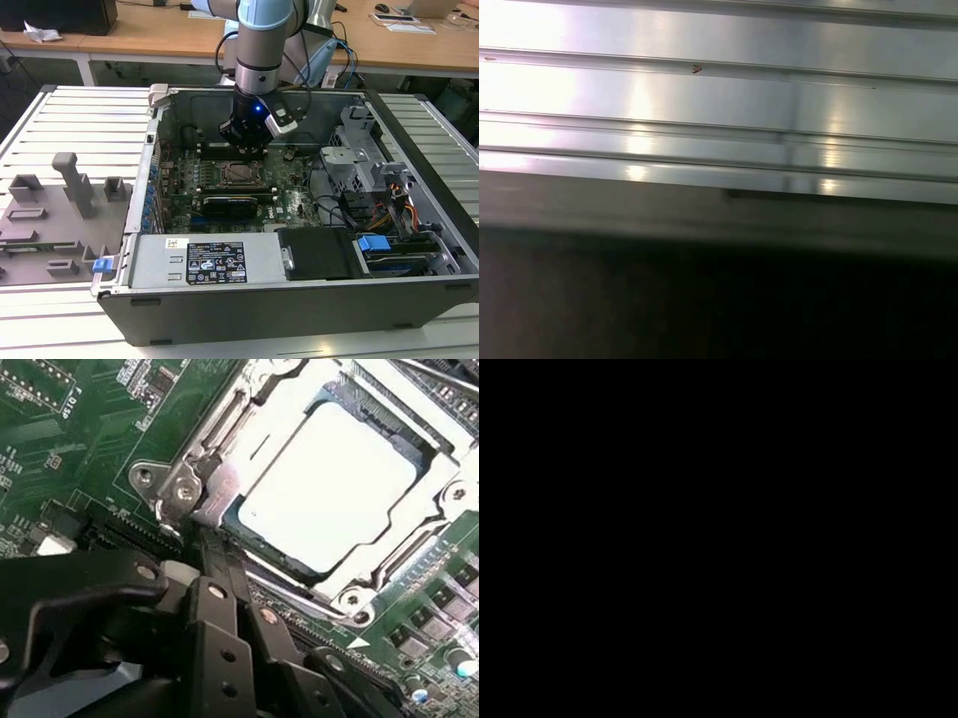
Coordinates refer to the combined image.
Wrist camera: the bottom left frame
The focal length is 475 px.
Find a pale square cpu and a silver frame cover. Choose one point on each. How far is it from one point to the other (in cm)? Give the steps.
Pale square cpu: pixel (329, 481), depth: about 13.9 cm
Silver frame cover: pixel (210, 494), depth: about 14.2 cm
Gap across the image: about 3.5 cm
Depth gap = 14.2 - 13.9 = 0.3 cm
Straight-line distance = sqrt(gap across the image^2 + depth gap^2) = sqrt(3.5^2 + 0.3^2) = 3.5 cm
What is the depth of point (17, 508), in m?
0.15
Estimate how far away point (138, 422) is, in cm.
13.8
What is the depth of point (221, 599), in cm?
11.6
